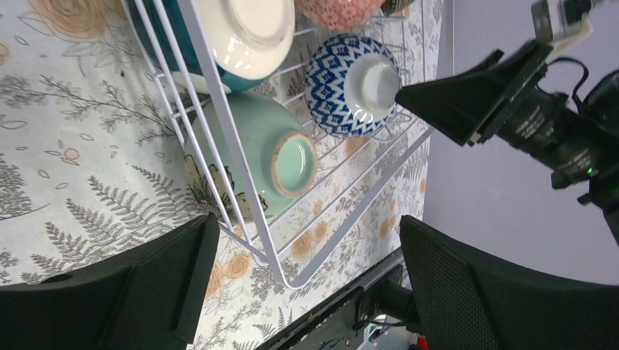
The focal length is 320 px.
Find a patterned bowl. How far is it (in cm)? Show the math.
Location: (353, 83)
Opposite edges: (338, 137), (365, 37)
Size in the image = sqrt((365 - 338)^2 + (137 - 37)^2) = 104 px
Real size ≈ 10.6 cm
Distance from the camera = focal length * real size / size in the image = 320 * 10.6 / 104 = 32.6 cm
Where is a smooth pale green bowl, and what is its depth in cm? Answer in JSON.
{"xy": [276, 140], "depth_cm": 23.3}
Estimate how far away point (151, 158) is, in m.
0.245
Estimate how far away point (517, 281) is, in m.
0.067
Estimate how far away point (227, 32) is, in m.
0.187
